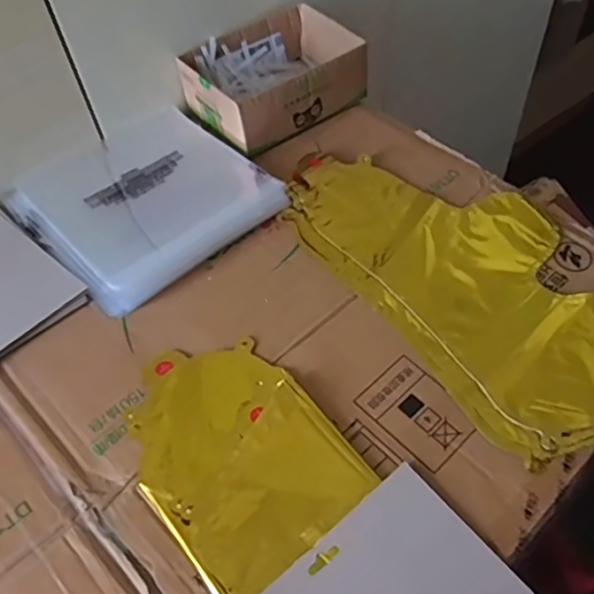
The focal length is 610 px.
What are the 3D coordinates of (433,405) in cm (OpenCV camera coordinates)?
(11.6, 9.2, 51.1)

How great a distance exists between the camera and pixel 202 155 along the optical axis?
0.698m

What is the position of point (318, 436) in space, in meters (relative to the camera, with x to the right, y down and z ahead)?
(0.017, 0.113, 0.489)

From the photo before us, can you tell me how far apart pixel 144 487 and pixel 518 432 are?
0.997 feet

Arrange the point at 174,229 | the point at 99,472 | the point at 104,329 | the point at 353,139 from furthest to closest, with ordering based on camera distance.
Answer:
the point at 353,139, the point at 174,229, the point at 104,329, the point at 99,472

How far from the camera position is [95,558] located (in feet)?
1.488

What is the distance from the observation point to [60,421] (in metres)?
0.525

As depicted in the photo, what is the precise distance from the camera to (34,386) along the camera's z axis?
54.9 centimetres

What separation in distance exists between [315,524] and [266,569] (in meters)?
0.047

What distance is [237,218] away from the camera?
646 mm

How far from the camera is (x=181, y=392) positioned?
0.525m

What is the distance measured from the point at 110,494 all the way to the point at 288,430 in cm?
14.5

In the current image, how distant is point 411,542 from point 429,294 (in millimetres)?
231

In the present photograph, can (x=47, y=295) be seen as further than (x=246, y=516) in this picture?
Yes

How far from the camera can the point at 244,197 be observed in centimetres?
65.5

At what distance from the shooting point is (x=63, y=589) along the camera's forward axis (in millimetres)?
441

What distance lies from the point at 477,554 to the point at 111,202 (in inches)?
19.34

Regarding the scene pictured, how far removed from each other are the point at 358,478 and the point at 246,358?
0.475ft

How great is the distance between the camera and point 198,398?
51.9 centimetres

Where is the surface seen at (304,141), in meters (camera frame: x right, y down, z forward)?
(0.010, -0.181, 0.723)

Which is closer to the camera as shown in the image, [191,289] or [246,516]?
[246,516]

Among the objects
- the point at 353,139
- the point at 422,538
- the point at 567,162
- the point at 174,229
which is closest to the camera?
the point at 422,538

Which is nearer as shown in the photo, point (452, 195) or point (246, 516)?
point (246, 516)
